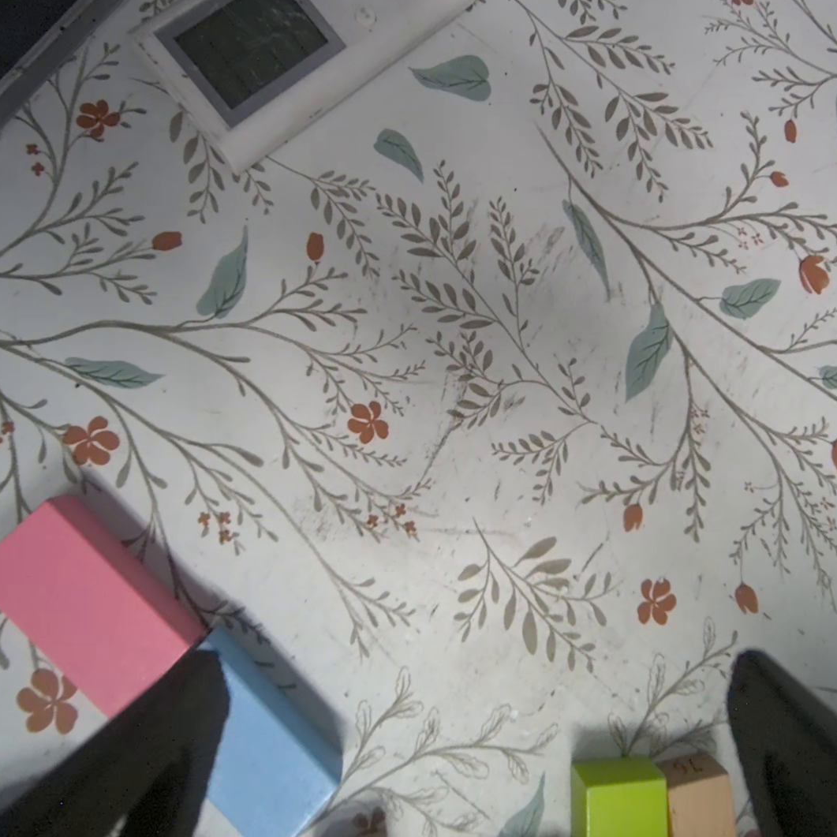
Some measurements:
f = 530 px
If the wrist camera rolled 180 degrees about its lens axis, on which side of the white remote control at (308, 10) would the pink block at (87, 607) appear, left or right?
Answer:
Right.
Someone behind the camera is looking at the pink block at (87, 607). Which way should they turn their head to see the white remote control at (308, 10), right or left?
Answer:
Right.
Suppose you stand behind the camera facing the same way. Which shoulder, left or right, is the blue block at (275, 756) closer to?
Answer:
Left.
